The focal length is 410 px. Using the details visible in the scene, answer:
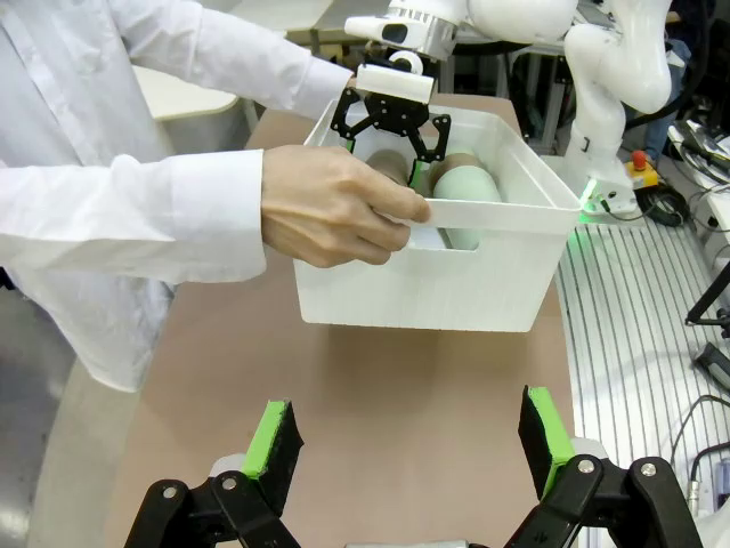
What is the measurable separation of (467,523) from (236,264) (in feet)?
1.22

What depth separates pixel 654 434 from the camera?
552mm

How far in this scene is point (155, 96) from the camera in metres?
1.13

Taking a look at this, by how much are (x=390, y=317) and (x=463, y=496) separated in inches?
9.00

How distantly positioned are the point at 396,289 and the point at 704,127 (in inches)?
48.77

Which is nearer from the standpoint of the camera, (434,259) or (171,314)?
(434,259)

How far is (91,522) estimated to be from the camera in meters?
1.14

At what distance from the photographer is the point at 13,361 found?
5.202ft

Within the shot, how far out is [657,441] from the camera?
1.784 feet

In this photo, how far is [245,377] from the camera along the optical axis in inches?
21.21

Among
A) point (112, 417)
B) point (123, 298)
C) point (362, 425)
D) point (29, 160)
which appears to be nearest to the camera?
point (29, 160)

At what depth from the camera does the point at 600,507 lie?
3.21 inches

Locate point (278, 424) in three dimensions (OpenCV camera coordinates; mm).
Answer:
(-25, 42, 114)

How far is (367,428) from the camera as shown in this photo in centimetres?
48.5

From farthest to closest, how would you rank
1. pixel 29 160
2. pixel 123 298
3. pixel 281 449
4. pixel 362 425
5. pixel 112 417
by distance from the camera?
pixel 112 417 → pixel 123 298 → pixel 362 425 → pixel 29 160 → pixel 281 449

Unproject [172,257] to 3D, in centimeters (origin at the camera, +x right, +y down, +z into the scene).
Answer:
(-14.3, -1.8, 28.5)

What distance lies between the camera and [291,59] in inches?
19.98

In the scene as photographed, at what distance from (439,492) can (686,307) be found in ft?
2.24

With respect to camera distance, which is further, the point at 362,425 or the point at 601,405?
the point at 601,405

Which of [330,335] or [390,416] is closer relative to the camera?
[390,416]

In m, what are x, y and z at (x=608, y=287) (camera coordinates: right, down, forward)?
(0.496, 0.012, 0.747)

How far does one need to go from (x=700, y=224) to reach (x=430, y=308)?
2.959 ft

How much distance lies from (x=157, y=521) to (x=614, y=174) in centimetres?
100.6
